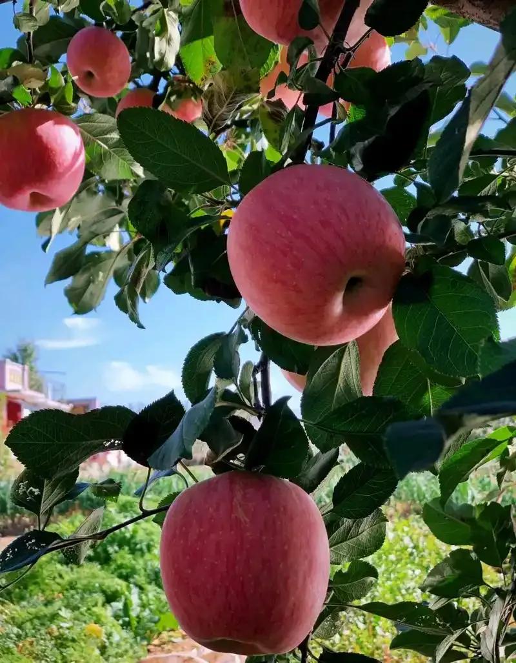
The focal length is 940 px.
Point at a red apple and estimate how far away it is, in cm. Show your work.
Location: (316, 254)
Edge pixels: (271, 175), (364, 332)
Apparent size = sqrt((364 - 271)^2 + (332 - 175)^2) = 182 px
Physical size: about 8.0 cm
Distance from the camera = focal length * physical size / apparent size = 940 * 8.0 / 182 = 41.3 cm
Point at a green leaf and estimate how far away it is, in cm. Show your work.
Location: (65, 438)
Edge pixels: (11, 450), (133, 415)
Apparent size = sqrt((133 - 11)^2 + (450 - 415)^2) = 127 px
Physical size: about 6.5 cm
Distance from the camera = focal length * physical size / apparent size = 940 * 6.5 / 127 = 48.1 cm
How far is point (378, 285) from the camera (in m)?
0.410
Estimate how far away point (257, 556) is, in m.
0.440
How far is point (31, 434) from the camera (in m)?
0.475
